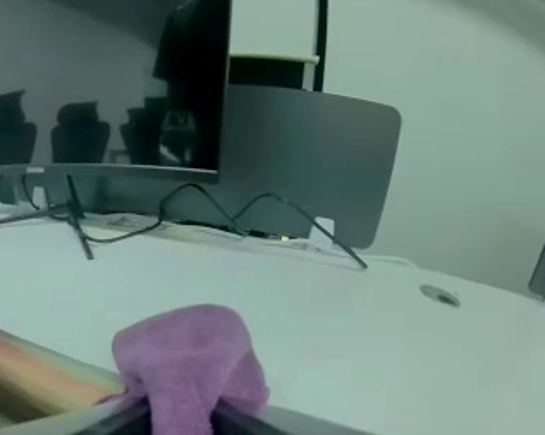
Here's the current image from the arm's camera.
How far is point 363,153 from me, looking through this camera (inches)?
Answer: approx. 16.8 in
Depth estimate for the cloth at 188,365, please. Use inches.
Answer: approx. 3.3 in
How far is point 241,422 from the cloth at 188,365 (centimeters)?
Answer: approx. 2.9 cm
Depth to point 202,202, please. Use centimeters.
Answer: approx. 45.7 cm
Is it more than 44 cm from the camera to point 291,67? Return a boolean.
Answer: true
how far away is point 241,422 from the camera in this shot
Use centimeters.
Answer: approx. 7.2 cm
